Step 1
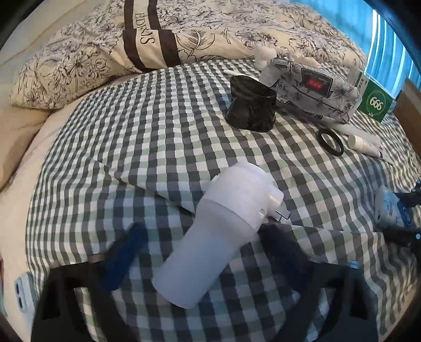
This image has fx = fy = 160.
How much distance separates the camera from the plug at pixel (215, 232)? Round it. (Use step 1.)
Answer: Approx. 0.09 meters.
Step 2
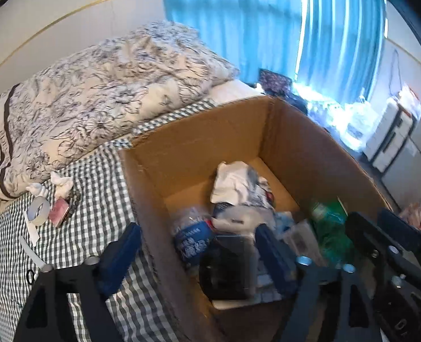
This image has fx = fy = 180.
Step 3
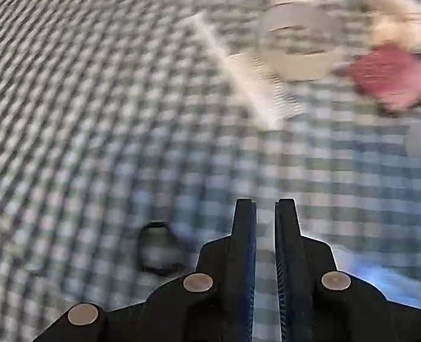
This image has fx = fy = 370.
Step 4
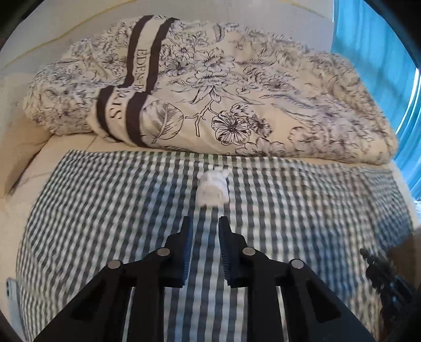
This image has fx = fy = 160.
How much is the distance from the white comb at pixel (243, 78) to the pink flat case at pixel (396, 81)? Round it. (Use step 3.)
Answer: Approx. 0.13 meters.
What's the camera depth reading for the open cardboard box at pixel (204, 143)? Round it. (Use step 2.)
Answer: Approx. 0.25 meters.
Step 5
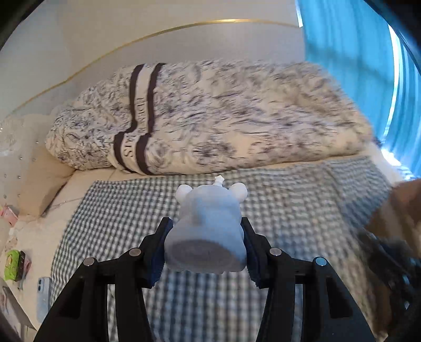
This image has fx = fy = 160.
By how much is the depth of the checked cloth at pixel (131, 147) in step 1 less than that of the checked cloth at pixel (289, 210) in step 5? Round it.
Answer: 0.15 meters.
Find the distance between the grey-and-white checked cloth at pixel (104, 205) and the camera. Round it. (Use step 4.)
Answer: Approx. 0.25 meters.
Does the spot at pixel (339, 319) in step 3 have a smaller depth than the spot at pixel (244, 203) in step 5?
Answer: Yep.
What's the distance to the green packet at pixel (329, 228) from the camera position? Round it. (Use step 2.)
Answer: Approx. 0.14 meters.
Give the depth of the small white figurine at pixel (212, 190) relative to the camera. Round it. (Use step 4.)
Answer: Approx. 0.24 meters.
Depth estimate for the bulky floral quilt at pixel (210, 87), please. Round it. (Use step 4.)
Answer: Approx. 0.35 meters.
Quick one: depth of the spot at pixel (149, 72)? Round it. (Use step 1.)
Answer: Approx. 0.32 meters.
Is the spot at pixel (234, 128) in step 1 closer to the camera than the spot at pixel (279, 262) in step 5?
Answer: Nope.
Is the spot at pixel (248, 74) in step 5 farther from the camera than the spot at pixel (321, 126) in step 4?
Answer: Yep.
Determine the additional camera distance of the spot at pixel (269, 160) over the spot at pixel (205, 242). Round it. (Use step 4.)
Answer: Approx. 0.09 meters.
